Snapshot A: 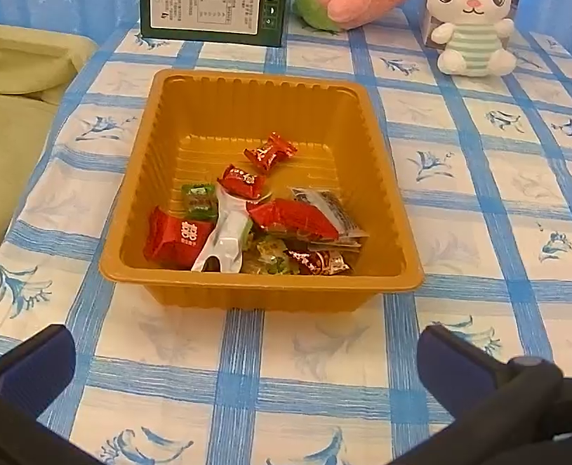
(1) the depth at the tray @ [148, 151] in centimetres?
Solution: 41.7 centimeters
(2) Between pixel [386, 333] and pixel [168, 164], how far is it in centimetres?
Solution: 24.9 centimeters
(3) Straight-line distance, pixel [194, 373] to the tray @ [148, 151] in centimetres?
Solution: 18.4 centimeters
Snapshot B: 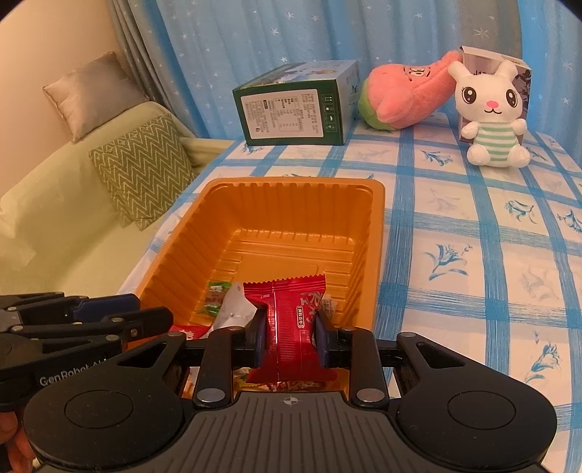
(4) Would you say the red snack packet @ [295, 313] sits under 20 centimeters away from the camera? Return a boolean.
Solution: true
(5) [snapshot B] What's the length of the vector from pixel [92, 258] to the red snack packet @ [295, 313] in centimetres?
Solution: 120.9 centimeters
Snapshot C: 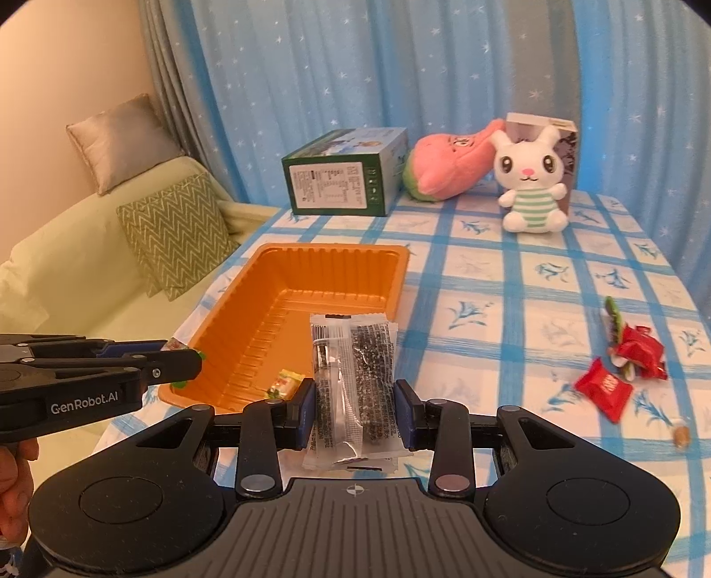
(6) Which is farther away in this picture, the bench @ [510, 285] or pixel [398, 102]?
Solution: pixel [398, 102]
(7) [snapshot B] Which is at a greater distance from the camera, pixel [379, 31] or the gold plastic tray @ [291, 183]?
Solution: pixel [379, 31]
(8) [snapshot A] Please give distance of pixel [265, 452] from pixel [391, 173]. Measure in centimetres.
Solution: 24.2 centimeters
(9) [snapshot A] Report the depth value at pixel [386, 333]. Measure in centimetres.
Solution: 39.3 centimeters
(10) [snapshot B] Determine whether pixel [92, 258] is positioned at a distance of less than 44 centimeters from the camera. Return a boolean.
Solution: false
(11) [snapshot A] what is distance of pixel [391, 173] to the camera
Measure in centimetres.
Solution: 42.8 centimeters
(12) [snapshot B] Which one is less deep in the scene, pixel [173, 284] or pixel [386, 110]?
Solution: pixel [173, 284]
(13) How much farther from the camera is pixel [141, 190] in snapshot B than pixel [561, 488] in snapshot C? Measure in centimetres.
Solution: 93.2 centimeters
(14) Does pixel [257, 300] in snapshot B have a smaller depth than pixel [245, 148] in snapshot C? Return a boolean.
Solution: true
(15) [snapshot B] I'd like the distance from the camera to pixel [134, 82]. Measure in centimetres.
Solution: 106.2 centimeters
